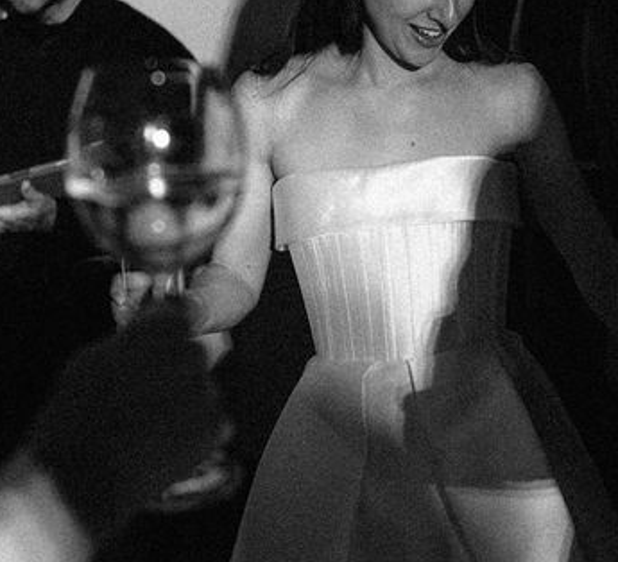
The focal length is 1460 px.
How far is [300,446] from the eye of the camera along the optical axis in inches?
85.6

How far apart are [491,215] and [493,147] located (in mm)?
110

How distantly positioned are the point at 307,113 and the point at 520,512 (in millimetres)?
730

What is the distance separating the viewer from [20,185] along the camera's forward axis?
3.37 metres

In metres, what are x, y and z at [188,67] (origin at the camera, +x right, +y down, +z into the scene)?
(-0.09, -0.16, 1.11)

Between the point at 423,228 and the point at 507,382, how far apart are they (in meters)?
0.27

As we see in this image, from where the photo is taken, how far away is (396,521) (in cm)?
210

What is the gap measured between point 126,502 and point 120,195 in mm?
451

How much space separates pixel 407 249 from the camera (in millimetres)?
2255

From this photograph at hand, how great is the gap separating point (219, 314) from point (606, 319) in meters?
0.56

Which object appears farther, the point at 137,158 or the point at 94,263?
the point at 94,263

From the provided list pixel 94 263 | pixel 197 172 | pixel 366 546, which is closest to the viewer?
pixel 197 172

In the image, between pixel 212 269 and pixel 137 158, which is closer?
pixel 137 158

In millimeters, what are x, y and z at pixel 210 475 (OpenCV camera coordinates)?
(-72, 141, 1071)

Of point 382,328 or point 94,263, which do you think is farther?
point 94,263

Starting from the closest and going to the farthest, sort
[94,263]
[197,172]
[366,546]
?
[197,172] → [366,546] → [94,263]

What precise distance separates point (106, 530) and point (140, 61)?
1.73ft

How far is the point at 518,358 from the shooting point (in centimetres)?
227

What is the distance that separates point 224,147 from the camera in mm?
1105

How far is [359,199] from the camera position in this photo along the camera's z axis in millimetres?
2285

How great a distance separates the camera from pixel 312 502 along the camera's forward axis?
2.13 meters

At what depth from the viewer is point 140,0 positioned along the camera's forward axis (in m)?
4.50

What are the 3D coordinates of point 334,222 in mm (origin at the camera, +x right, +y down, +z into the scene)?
(39, -91, 2292)
